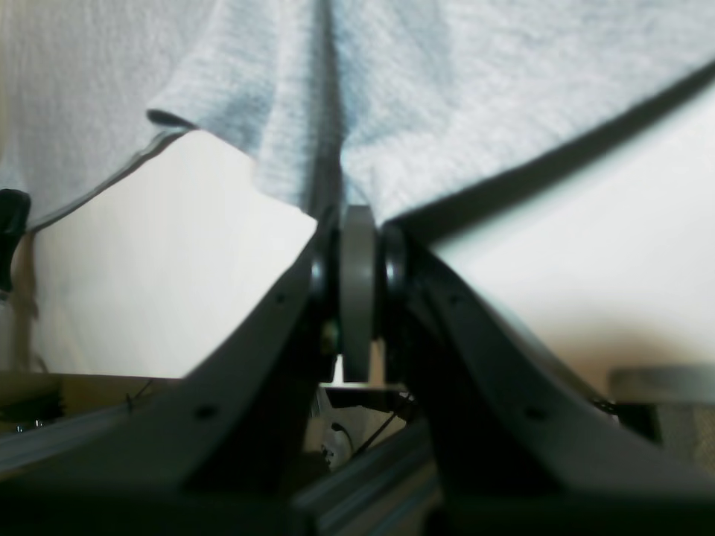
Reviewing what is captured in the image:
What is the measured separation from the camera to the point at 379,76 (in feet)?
0.359

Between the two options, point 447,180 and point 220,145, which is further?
point 220,145

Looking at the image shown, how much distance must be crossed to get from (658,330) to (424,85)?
78mm

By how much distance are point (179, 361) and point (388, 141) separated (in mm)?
178

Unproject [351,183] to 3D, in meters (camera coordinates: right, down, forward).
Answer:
(-0.001, -0.025, 0.119)

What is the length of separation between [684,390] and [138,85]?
276 mm

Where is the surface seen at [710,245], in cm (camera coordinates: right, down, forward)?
(6.8, -0.4, 7.6)

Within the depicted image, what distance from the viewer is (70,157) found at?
322 mm

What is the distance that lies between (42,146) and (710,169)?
462mm

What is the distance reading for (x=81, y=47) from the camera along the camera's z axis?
289 mm

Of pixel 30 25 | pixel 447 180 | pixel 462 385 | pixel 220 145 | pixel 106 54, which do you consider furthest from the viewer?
pixel 30 25

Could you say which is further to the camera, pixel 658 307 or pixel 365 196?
pixel 365 196

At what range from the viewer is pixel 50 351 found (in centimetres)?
40.5

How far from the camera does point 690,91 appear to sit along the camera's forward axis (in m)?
0.077

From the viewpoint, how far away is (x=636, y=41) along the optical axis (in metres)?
0.080

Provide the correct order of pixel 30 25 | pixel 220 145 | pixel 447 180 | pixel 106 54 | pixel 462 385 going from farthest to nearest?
1. pixel 30 25
2. pixel 106 54
3. pixel 220 145
4. pixel 447 180
5. pixel 462 385

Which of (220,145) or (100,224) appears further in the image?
(100,224)

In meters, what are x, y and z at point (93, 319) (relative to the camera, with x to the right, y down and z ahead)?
(-0.199, 0.039, 0.313)

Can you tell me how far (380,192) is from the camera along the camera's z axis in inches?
4.36

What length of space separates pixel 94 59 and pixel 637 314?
33.6 centimetres

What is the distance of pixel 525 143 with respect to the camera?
88 millimetres

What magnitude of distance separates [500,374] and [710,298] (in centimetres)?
4.9

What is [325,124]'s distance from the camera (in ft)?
0.384
